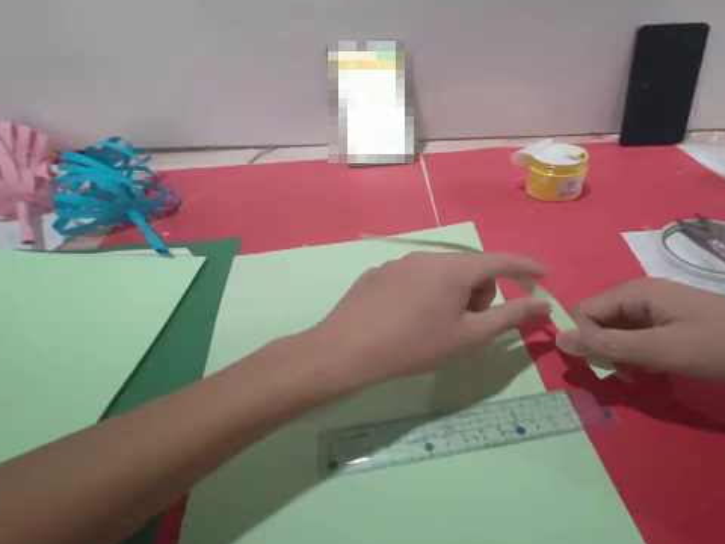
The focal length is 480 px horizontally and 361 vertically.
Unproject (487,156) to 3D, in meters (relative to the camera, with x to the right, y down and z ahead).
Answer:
(0.143, -0.176, 0.521)

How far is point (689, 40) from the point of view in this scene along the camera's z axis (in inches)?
16.35

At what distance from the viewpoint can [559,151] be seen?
0.406 m

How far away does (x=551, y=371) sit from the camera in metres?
0.285

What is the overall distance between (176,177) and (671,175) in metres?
0.532

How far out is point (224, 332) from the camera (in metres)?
0.348

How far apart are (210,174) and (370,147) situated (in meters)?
0.186

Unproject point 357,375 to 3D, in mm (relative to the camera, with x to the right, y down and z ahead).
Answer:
(-1, 60, 225)

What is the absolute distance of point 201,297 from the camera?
38.0 centimetres

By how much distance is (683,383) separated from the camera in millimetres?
264

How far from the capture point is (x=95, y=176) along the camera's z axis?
0.498 meters

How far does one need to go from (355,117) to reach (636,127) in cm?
31.1

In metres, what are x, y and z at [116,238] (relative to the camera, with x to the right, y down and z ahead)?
(-0.220, -0.043, 0.475)

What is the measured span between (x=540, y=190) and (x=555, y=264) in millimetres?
128

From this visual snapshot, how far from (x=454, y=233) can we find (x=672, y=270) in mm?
173

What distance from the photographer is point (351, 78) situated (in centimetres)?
46.9

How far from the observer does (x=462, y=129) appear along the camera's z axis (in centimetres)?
57.1
